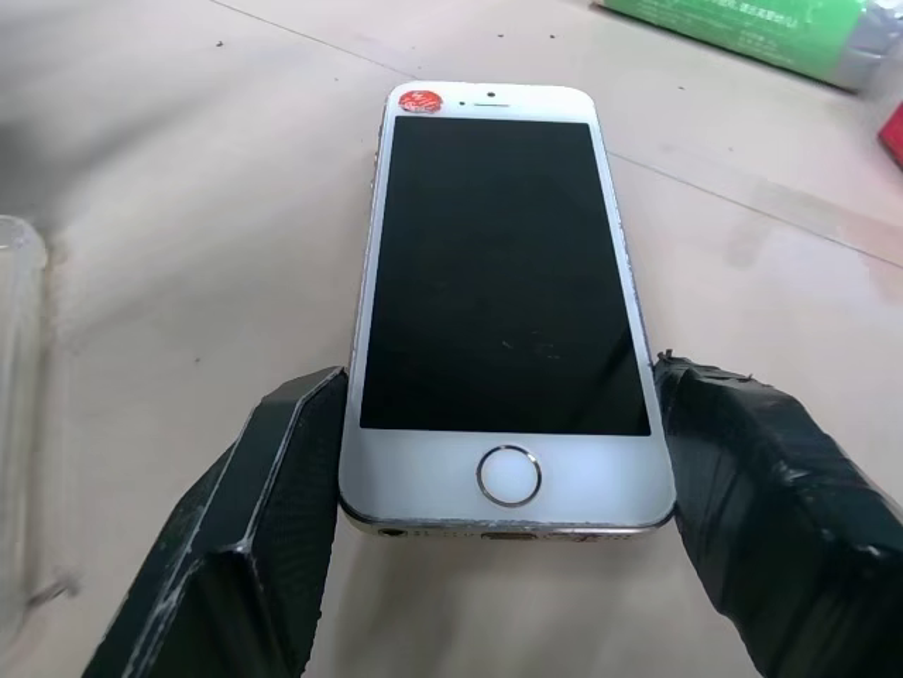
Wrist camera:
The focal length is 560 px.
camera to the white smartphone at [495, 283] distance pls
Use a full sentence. The range from the camera to the white smartphone at [495, 283] is 0.114 metres.
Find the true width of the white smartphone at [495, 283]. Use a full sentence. The span of the white smartphone at [495, 283] from edge to edge is 0.056 metres.
